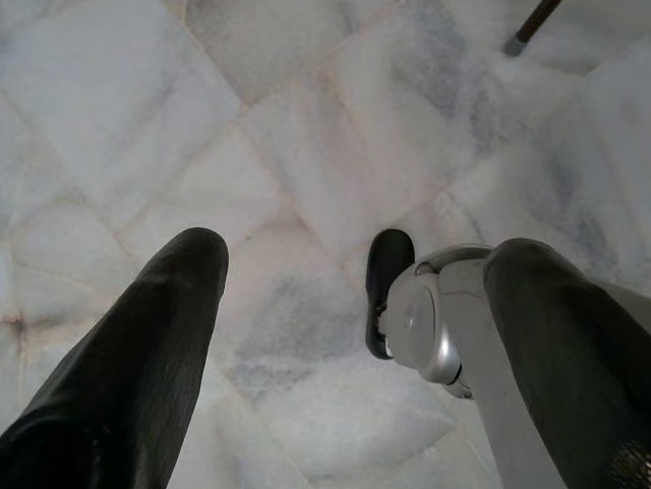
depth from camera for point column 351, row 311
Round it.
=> 0.62 m
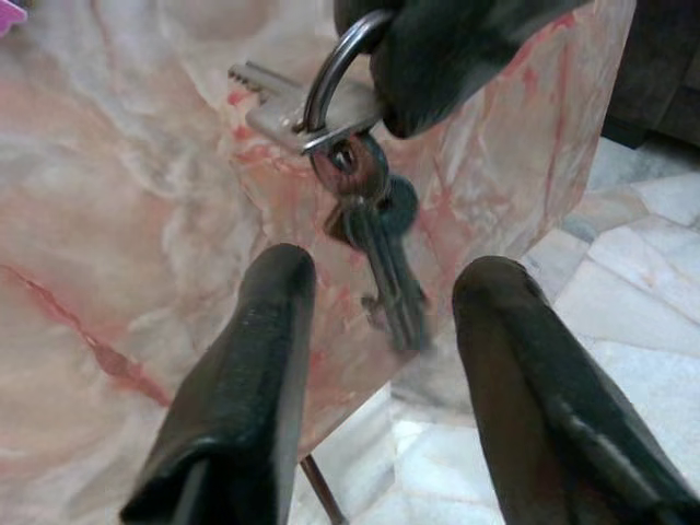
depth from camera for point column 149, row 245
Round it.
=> 0.28 m
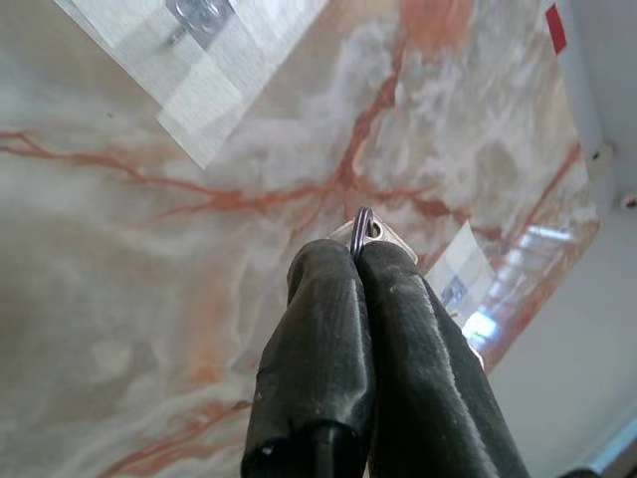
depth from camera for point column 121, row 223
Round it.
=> 0.22 m
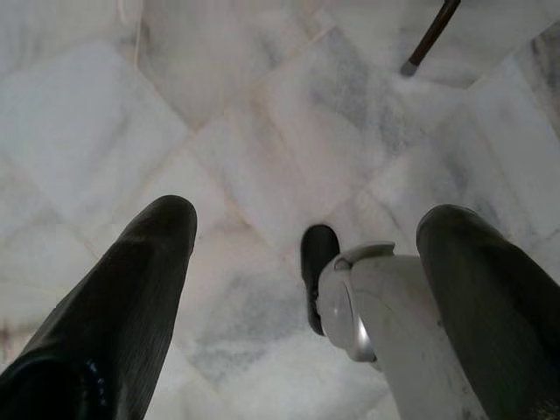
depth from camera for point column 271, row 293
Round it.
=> 0.63 m
